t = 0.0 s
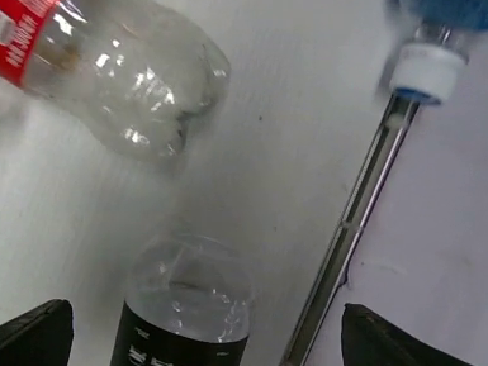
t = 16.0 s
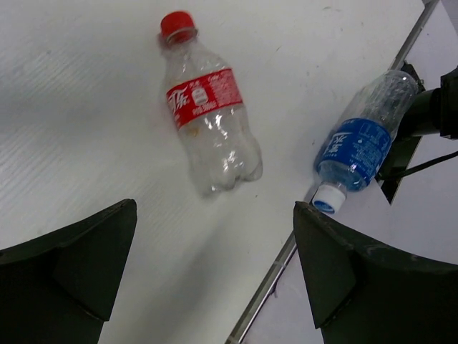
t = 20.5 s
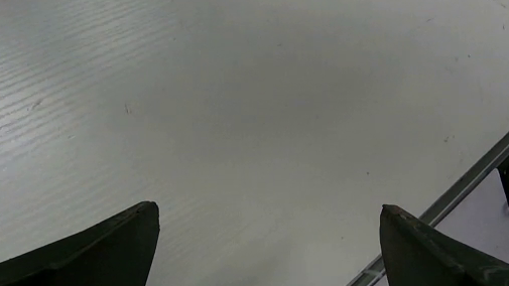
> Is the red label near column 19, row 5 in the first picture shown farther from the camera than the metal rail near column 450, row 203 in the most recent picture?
no
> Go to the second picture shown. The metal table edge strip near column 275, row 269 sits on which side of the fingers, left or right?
right
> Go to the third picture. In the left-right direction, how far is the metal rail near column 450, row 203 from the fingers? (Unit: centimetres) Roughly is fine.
17 right
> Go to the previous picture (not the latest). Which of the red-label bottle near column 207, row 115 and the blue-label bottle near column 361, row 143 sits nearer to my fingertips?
red-label bottle
